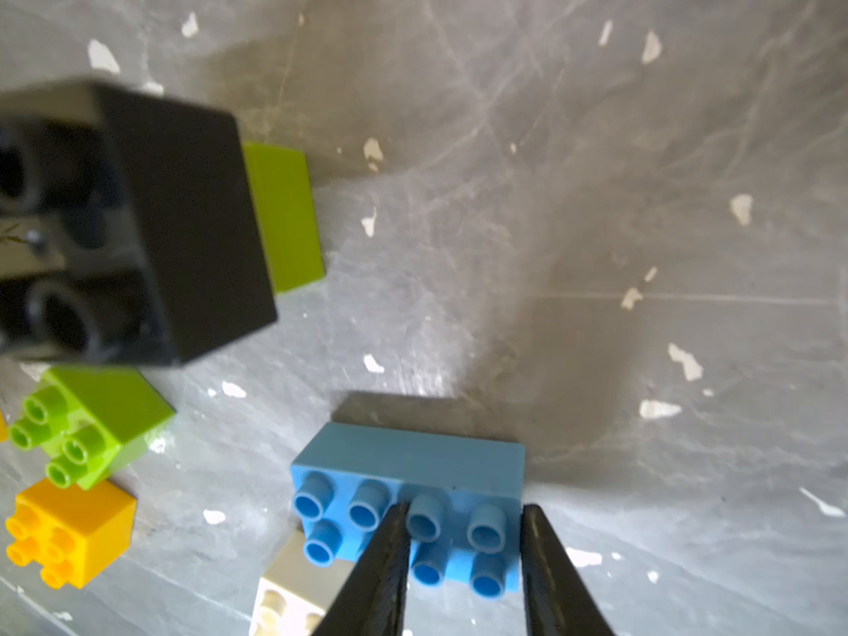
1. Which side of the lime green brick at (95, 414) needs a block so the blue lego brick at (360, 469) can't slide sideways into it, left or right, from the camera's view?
Right
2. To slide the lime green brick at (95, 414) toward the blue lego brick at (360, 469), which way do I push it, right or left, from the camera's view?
Right
